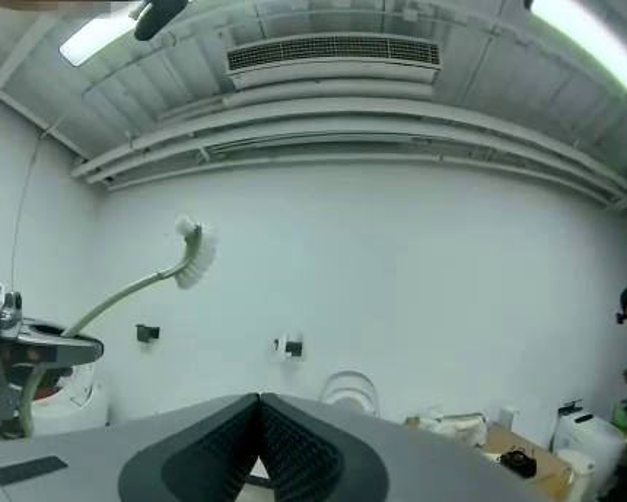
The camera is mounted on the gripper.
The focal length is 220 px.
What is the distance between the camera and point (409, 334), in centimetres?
131.0 centimetres

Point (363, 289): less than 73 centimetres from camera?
No

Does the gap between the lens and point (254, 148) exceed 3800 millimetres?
No

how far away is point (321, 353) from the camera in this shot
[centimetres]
128.8 centimetres

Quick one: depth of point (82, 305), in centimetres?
139.3 centimetres

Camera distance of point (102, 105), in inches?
47.0 inches

